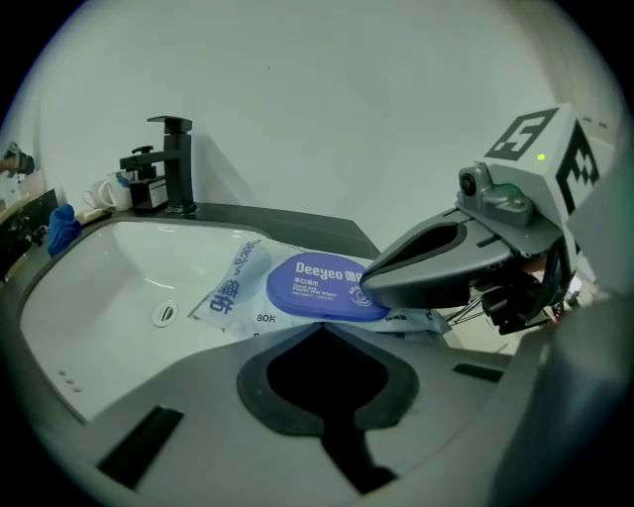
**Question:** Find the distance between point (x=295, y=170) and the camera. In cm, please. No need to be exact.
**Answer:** It's 29 cm away.

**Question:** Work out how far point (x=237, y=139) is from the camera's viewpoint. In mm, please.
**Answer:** Estimated at 233 mm.

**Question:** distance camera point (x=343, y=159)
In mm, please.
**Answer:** Close to 293 mm.

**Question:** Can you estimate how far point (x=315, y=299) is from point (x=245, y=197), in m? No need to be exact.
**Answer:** I get 0.30 m.

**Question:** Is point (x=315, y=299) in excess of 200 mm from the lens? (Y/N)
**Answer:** N

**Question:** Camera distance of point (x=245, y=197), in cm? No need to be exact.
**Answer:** About 31 cm from the camera.

